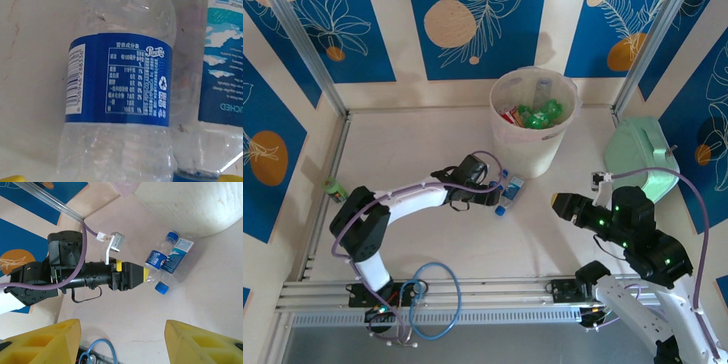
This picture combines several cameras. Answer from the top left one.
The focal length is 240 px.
Tell me which of the dark blue label @ x=120, y=93 and the pale blue label @ x=230, y=57 sits nearer to the lens.
The dark blue label.
Tell me which of the point at x=115, y=118 and the point at x=232, y=6 sits nearer to the lens.
The point at x=115, y=118.
Tell me which of the point at x=23, y=99 and the point at x=124, y=36 sits nearer to the lens.
The point at x=124, y=36.
Tell me which of the point at x=200, y=75 and the point at x=71, y=160 sits nearer to the lens.
The point at x=71, y=160.
What's the range from the camera to the point at x=108, y=18? No need to be exact.
116 mm.
